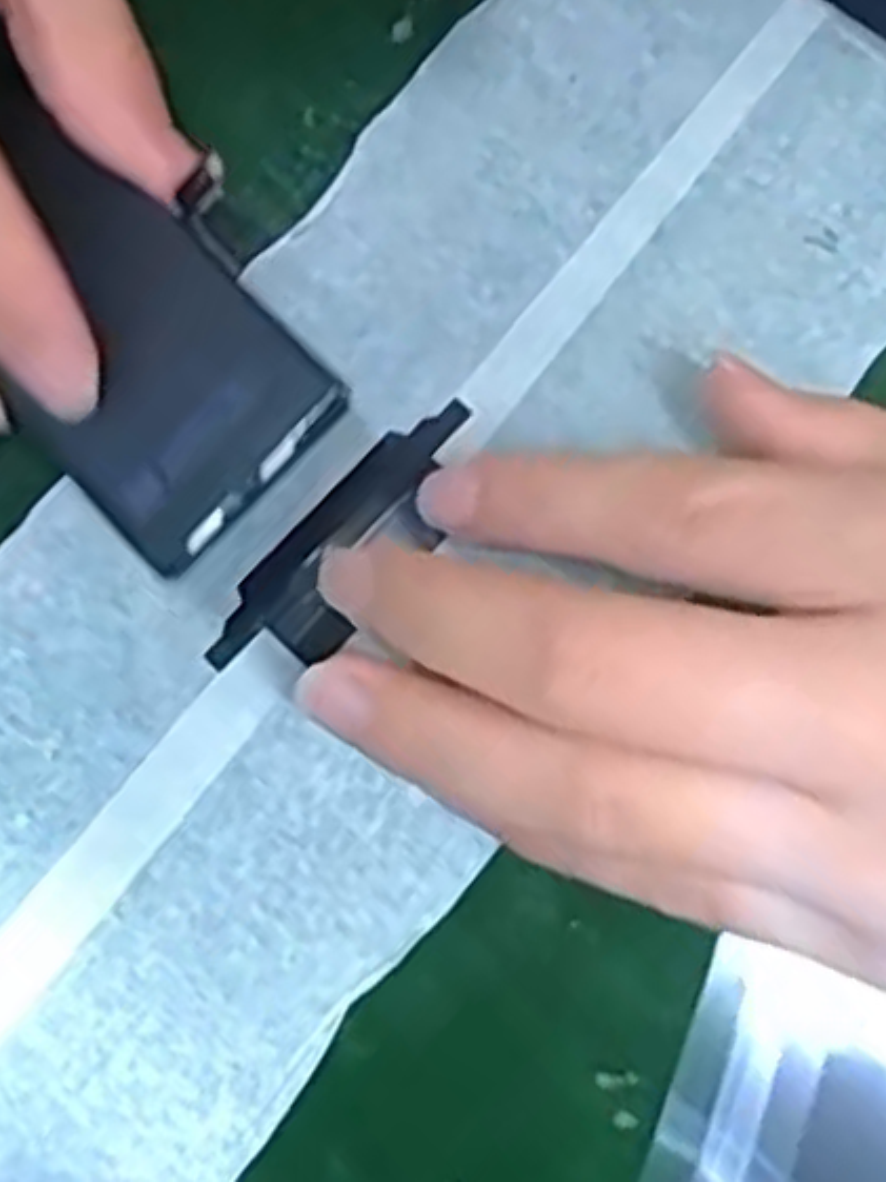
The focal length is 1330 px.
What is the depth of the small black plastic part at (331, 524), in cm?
21.5
